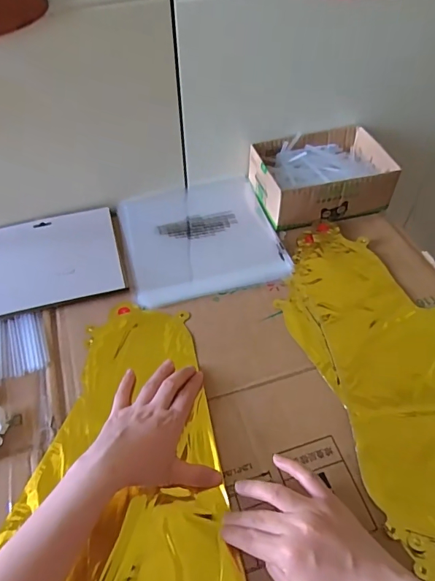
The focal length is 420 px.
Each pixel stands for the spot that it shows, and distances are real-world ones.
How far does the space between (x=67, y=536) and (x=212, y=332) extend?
0.863ft

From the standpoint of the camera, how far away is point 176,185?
69.4 cm

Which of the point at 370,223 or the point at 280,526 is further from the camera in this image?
the point at 370,223

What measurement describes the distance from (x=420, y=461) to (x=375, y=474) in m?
0.045

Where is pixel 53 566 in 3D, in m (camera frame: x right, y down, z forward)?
(-0.121, 0.203, 0.306)

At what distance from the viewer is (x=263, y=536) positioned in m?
0.342

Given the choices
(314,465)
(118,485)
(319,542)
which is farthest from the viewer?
(314,465)

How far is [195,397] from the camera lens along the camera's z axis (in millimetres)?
458

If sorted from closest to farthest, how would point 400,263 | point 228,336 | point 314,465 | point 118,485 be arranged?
point 118,485
point 314,465
point 228,336
point 400,263

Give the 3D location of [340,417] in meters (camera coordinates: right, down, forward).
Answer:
(0.128, 0.132, 0.442)

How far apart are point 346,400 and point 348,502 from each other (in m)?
0.101

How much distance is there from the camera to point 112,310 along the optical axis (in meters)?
0.532

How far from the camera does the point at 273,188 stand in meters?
0.594

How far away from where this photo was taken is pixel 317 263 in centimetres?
57.8

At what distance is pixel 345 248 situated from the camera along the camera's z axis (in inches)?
23.37

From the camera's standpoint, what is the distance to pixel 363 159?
66.4 centimetres

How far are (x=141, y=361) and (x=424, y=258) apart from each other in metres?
0.406

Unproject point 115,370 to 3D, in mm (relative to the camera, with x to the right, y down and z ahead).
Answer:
(-115, 90, 474)

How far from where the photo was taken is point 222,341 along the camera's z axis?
0.506 m

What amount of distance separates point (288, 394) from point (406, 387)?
0.410 feet

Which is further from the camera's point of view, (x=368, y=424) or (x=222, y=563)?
(x=368, y=424)

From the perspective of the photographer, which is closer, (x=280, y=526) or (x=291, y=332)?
(x=280, y=526)

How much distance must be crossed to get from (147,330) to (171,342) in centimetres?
3.4
